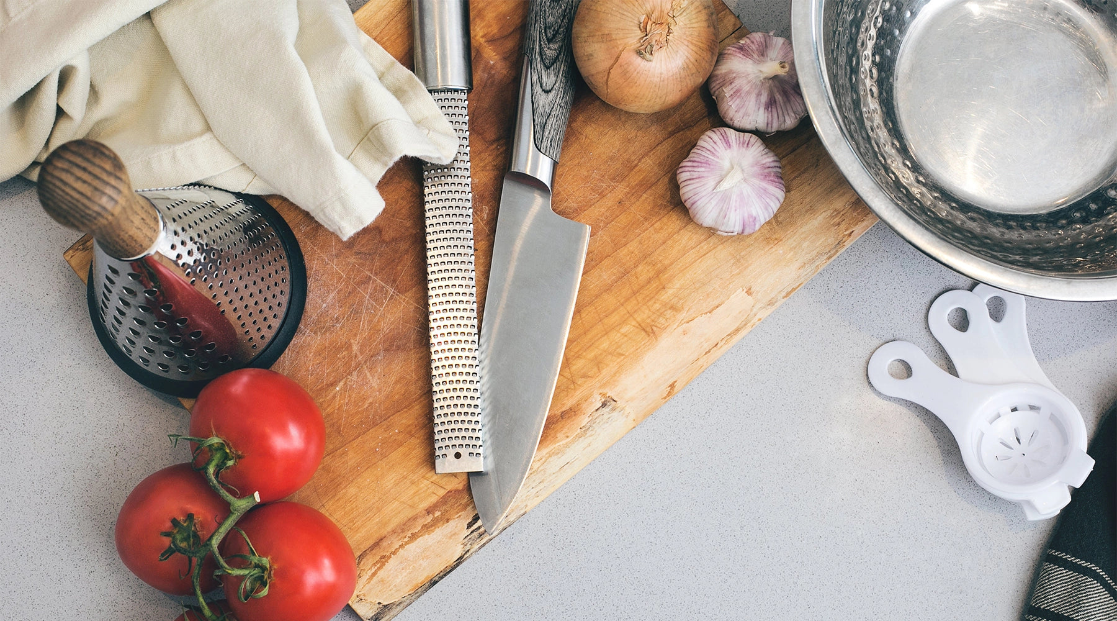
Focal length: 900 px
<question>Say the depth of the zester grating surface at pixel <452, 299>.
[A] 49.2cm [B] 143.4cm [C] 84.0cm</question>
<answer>A</answer>
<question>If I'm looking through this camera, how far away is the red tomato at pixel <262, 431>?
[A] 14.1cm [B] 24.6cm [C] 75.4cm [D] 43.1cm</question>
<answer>D</answer>
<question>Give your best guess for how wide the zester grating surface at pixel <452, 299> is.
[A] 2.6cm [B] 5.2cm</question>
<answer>A</answer>
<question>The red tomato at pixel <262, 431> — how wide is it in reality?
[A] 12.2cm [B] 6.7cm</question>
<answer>B</answer>
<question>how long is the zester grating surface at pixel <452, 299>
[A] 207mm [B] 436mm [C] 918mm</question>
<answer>A</answer>
